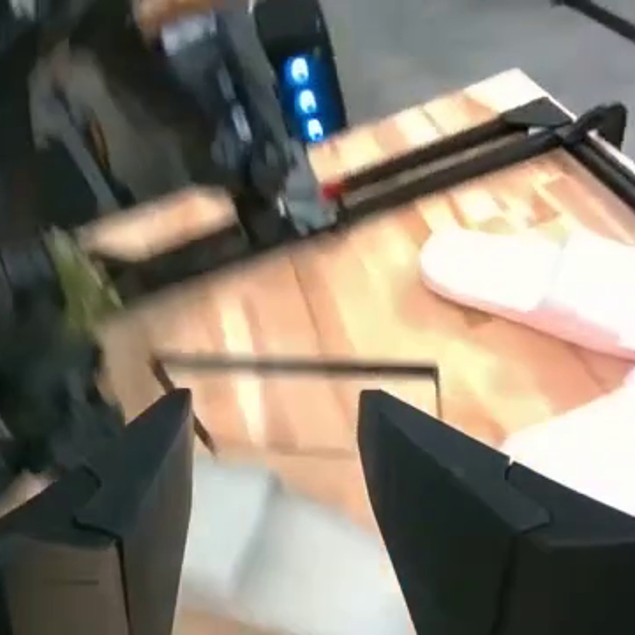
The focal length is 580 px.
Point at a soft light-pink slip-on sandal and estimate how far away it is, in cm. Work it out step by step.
Pixel: (584, 290)
Edges: (555, 335), (590, 233)
Span in pixels = √((590 - 555)² + (335 - 233)²) = 108 px
Physical span ≈ 9.7 cm
Distance = focal length · physical span / span in pixels = 580 · 9.7 / 108 = 52.1 cm
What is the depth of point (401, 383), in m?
0.553
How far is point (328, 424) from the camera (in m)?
0.548
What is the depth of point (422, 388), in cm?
54.2
